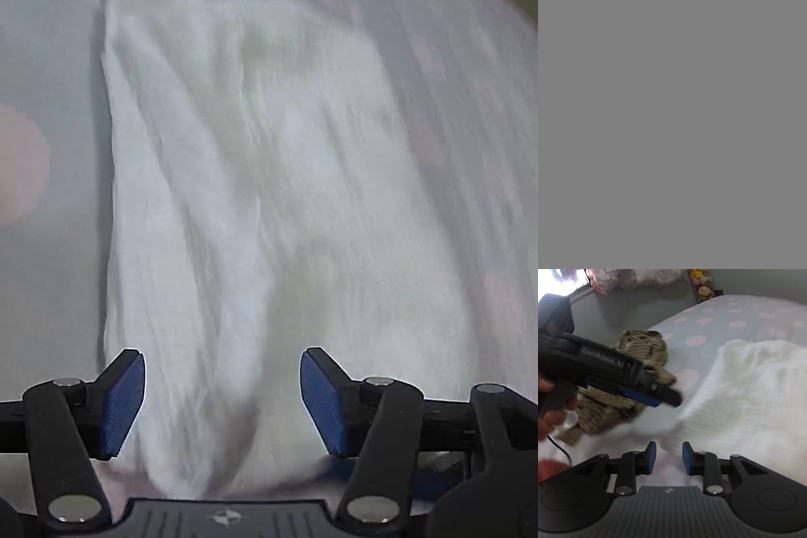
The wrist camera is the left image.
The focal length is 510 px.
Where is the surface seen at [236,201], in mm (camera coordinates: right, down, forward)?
(-16, -33, 250)

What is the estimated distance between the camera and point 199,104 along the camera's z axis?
10.60 inches

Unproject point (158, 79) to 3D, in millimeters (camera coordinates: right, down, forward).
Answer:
(-59, -103, 263)

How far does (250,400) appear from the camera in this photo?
20.7cm

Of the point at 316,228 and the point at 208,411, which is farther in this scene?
the point at 316,228

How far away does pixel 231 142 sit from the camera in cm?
27.0

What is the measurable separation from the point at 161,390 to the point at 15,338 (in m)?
0.062

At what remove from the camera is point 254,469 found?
198mm

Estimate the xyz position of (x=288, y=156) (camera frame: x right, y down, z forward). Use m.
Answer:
(0.012, -0.065, 0.293)

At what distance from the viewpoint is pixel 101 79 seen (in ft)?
0.853

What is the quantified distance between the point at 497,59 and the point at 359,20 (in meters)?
0.400

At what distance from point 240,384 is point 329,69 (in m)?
0.260

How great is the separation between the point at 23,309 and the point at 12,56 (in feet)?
0.465

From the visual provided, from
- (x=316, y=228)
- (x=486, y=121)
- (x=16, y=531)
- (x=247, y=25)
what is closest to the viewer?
(x=16, y=531)

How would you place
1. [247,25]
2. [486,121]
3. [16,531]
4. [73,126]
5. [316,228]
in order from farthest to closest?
[486,121] → [247,25] → [316,228] → [73,126] → [16,531]

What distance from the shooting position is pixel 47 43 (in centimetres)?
24.8

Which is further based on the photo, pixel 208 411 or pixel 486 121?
pixel 486 121

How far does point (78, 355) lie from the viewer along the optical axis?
0.197 meters

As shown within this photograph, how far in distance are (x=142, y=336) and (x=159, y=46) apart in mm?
176

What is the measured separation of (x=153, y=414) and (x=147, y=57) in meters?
0.193

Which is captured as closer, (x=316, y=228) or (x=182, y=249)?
(x=182, y=249)

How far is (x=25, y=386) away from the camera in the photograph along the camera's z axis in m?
0.180

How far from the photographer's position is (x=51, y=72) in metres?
0.243
